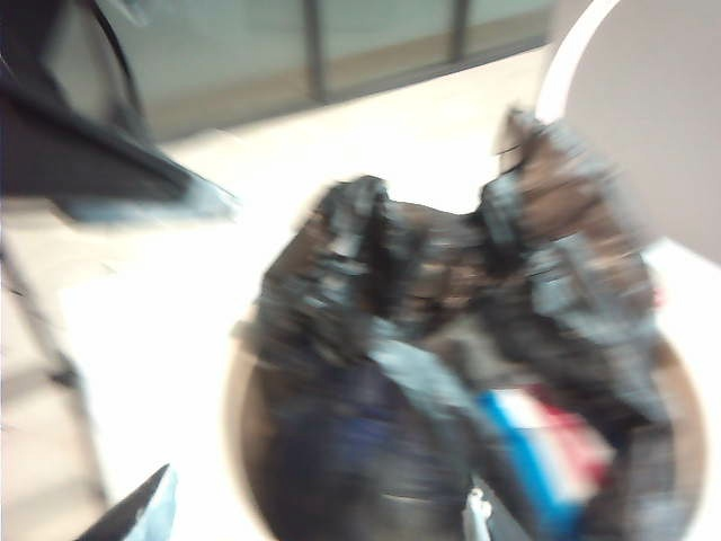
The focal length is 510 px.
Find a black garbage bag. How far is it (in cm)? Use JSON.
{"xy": [403, 312], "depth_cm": 23.0}
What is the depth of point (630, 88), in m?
0.658
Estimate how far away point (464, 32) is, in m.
3.376
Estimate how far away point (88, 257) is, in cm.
184.1
